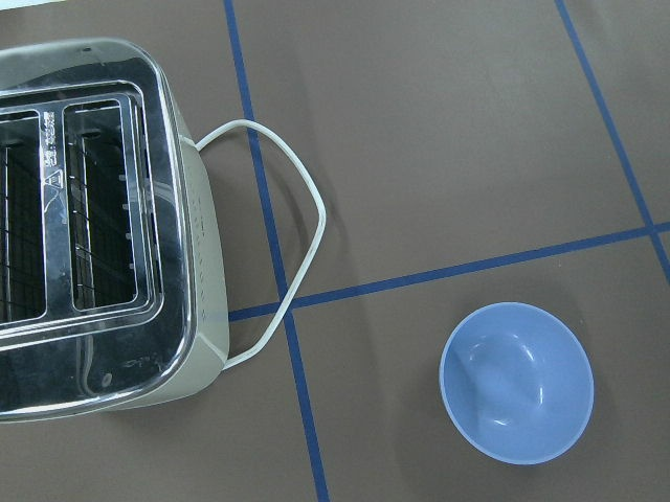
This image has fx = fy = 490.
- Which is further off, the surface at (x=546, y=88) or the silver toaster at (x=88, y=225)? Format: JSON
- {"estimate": "surface at (x=546, y=88)"}
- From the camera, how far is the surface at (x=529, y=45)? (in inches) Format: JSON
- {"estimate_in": 22.7}
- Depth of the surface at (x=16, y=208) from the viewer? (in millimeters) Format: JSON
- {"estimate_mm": 374}
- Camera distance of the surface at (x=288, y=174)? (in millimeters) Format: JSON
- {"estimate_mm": 516}
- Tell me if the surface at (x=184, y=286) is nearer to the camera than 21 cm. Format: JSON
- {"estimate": false}
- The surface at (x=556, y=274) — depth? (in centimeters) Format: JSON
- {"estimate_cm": 50.6}
